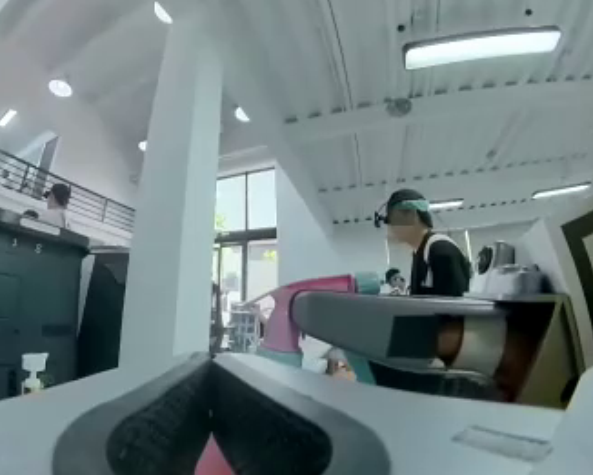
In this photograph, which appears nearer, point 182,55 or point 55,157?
point 182,55

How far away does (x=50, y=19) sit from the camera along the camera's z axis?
2.48m

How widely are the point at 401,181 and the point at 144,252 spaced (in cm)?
406.4

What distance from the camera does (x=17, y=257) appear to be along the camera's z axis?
0.48 metres

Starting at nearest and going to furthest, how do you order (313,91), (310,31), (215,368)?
(215,368) < (310,31) < (313,91)

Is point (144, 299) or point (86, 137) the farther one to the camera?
point (86, 137)

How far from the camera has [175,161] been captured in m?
0.88

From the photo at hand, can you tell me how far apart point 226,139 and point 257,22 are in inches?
150.51

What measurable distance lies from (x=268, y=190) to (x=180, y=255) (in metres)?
5.27

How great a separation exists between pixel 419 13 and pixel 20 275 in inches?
98.30

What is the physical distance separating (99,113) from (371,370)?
22.904ft

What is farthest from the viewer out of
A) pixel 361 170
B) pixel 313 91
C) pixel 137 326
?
pixel 361 170

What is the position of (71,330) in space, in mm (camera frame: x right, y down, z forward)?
(-690, 318, 659)

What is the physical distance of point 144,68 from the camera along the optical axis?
4037 millimetres

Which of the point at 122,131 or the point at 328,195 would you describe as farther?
the point at 122,131

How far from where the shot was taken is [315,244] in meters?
5.76

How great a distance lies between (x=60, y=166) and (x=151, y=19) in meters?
3.38

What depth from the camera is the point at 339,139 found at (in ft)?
9.99

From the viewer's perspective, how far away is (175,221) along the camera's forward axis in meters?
0.82

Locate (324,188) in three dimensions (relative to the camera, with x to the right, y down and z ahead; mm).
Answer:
(442, -745, 4300)

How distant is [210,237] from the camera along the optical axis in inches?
38.04

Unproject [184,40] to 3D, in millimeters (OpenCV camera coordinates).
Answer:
(-469, -940, 1044)

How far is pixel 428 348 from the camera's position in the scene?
0.12 metres
